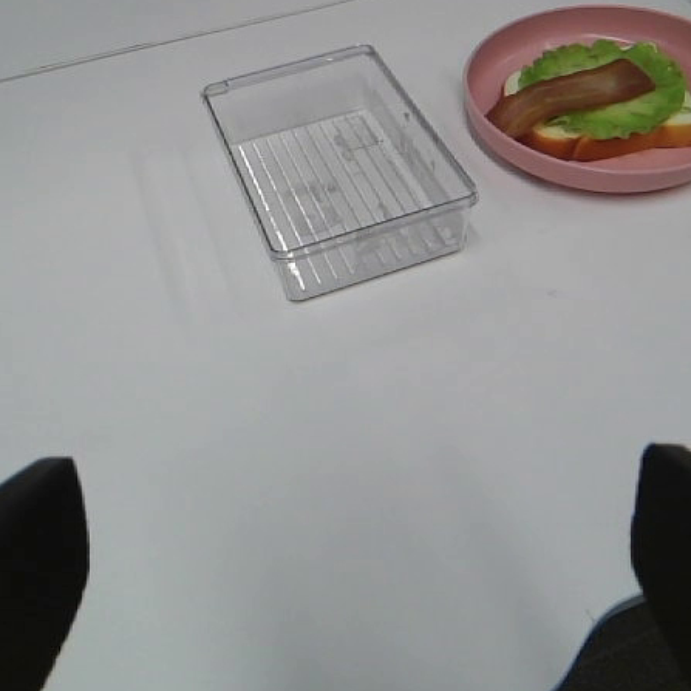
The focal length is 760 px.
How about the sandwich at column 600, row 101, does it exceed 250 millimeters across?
No.

